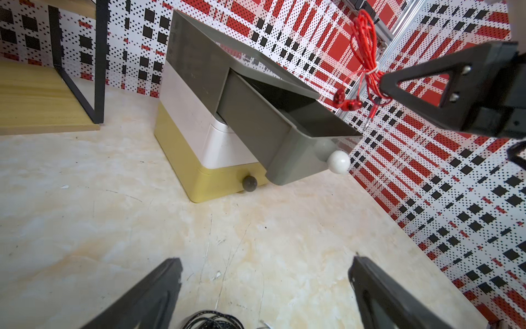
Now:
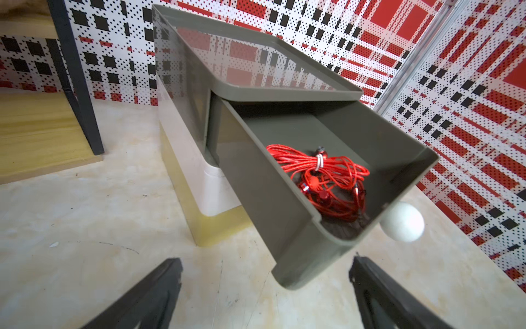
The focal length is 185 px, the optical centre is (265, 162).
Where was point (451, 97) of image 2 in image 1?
[382, 118]
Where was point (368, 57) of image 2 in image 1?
[325, 81]
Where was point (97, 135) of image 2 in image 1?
[102, 105]
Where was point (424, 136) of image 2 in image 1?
[365, 146]
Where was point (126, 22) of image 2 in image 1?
[127, 17]
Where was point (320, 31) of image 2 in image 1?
[291, 55]
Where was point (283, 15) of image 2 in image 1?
[263, 37]
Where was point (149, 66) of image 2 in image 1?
[142, 58]
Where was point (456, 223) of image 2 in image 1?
[388, 212]
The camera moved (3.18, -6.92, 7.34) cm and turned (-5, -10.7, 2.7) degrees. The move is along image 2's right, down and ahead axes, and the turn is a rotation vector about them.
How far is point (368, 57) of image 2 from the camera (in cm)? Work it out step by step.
Same point in image 1: (325, 81)
Lens distortion: small, but non-square pixels can throw off triangulation
Depth ≈ 58.8 cm
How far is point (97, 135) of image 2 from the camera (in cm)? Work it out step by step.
Same point in image 1: (102, 105)
Lens distortion: small
With the camera's turn undone = (102, 105) rotated by (5, 10.7, -2.7) degrees = (149, 102)
Parallax in x = 149 - 97 = 52 px
Pixels from centre = 149 - 265 = -116 px
Depth = (focal length · move right - pixels from centre · move ahead) / parallax = (185 · 3.18 - (-116) · 7.34) / 52 = (588.3 - (-851.44)) / 52 = 1439.74 / 52 = 27.7 cm
